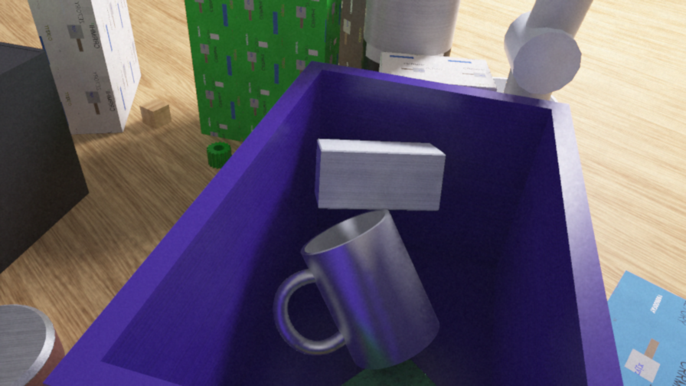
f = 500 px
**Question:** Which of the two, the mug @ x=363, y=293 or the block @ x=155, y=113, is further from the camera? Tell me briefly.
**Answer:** The block, I'd say.

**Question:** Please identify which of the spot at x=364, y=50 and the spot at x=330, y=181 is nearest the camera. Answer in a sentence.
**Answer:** Pretty sure it's the spot at x=330, y=181.

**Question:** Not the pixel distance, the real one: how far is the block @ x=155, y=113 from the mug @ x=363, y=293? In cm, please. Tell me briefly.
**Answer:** Around 41.8 centimetres, point to point.

